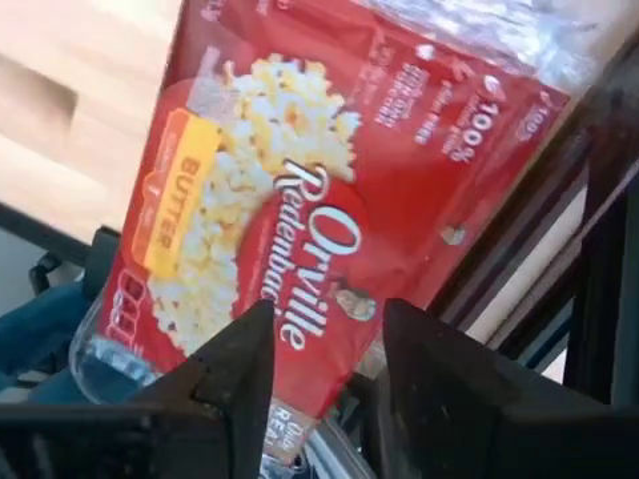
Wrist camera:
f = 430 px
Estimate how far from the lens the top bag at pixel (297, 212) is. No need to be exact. approx. 0.14 meters
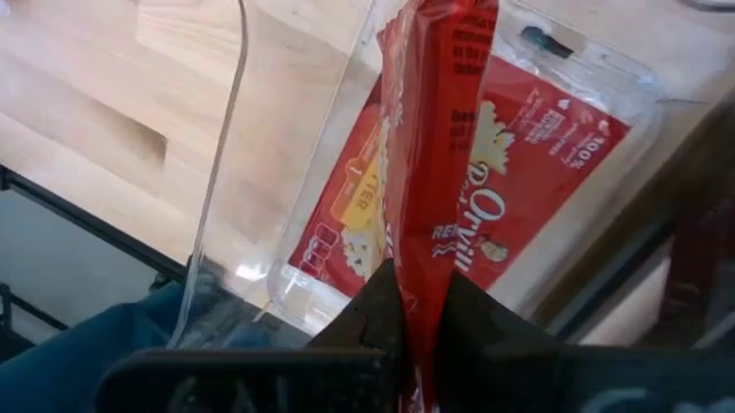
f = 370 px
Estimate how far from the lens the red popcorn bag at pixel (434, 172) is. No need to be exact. approx. 0.07 meters
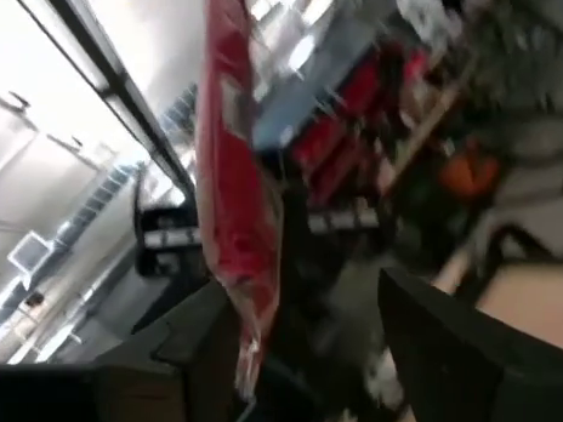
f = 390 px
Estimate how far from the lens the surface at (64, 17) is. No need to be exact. approx. 1.53 meters
